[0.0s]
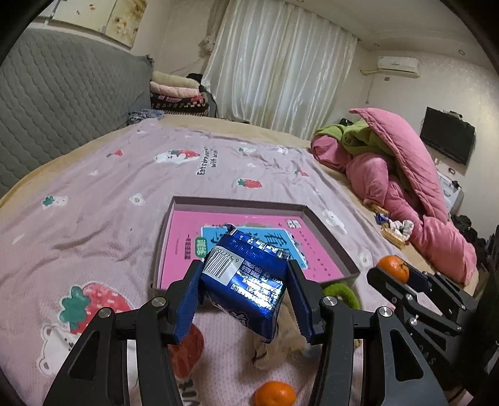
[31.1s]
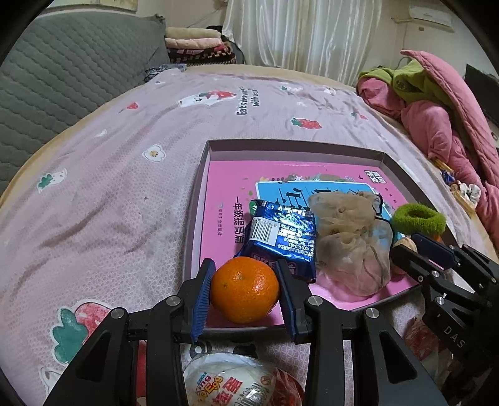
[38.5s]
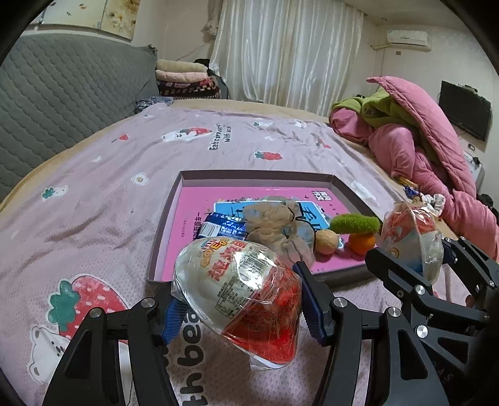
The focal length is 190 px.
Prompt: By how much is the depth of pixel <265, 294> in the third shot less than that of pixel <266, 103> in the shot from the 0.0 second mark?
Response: 2413 mm

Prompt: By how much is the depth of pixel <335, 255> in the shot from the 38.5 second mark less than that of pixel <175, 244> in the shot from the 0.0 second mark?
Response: 69 mm

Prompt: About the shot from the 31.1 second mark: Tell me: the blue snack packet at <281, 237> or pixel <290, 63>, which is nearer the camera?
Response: The blue snack packet at <281, 237>

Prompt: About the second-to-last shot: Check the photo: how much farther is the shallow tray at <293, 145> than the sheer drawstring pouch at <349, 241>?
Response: 134 mm

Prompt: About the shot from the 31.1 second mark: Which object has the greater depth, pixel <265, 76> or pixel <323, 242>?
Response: Pixel <265, 76>

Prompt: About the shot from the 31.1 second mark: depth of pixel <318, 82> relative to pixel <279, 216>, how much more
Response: 666 mm

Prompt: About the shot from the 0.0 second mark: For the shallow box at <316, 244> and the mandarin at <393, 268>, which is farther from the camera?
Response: The shallow box

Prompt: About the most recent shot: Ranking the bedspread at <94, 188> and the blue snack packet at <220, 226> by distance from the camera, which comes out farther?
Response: The bedspread

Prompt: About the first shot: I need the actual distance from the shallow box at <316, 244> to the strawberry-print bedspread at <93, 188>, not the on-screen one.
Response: 515 mm

